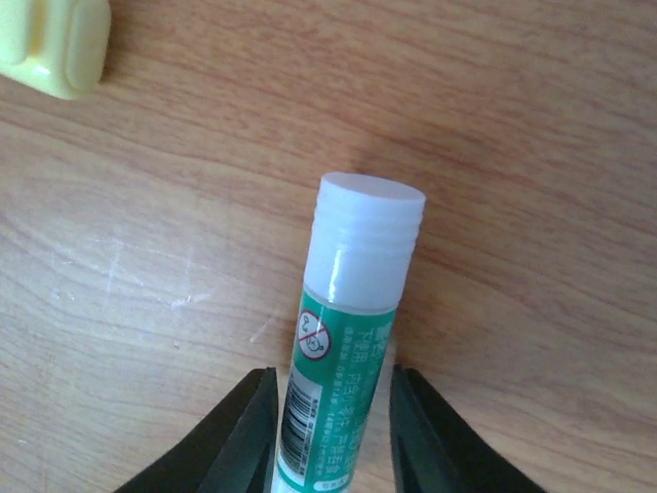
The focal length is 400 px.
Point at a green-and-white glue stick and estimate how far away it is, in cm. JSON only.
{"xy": [354, 298], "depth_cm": 7.1}
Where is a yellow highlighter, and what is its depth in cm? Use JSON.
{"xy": [46, 41], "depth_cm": 7.1}
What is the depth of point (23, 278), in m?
0.106
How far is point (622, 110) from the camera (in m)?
0.072
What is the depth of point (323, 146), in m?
0.083
